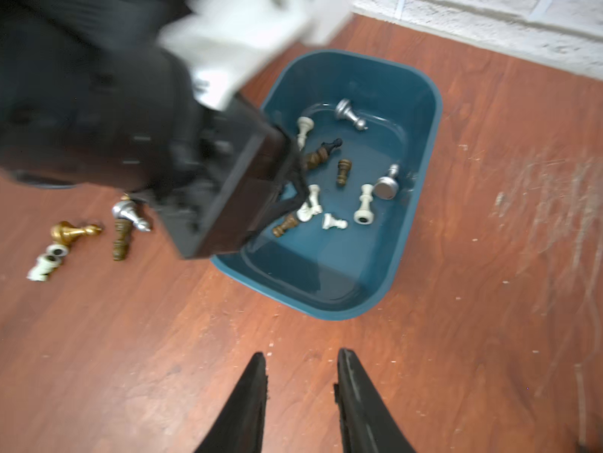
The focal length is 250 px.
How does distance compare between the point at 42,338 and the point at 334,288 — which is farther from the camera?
the point at 42,338

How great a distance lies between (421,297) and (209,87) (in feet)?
0.757

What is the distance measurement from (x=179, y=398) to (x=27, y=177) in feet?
0.713

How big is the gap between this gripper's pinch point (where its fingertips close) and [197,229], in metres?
0.072

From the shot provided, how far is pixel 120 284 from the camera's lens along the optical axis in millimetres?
278

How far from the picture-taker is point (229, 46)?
0.341ft

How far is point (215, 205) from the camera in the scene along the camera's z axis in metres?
0.109

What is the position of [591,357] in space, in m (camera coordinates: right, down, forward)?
(0.241, 0.101, 0.204)

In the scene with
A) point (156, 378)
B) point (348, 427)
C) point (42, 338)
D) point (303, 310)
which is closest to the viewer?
point (348, 427)

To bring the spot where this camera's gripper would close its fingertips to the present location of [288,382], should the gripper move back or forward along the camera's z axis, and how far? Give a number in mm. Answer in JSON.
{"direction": "forward", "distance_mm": 131}

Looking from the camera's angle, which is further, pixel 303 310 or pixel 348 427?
pixel 303 310

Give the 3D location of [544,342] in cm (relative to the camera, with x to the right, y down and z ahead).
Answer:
(20.9, 9.3, 21.2)

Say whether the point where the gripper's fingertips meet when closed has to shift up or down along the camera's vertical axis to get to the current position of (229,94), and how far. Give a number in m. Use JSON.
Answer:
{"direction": "up", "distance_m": 0.098}

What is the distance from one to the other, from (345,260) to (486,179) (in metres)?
0.175

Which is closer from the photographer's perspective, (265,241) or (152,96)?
(152,96)

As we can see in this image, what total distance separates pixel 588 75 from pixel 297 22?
1.359 feet

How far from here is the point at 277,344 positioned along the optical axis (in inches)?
9.38

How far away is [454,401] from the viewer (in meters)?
0.207

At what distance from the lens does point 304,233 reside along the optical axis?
0.268 metres

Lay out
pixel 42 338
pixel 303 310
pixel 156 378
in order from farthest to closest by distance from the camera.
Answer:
pixel 42 338, pixel 156 378, pixel 303 310

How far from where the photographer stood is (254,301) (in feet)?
0.834

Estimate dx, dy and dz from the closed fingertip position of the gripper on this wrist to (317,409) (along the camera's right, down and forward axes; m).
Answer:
(0.011, 0.095, 0.121)

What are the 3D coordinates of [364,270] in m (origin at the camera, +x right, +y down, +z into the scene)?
(0.062, 0.040, 0.247)

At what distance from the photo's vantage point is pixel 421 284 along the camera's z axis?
0.786ft

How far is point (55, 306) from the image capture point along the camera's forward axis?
0.279m

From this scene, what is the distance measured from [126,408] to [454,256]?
336 mm

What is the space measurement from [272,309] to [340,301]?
0.218 feet
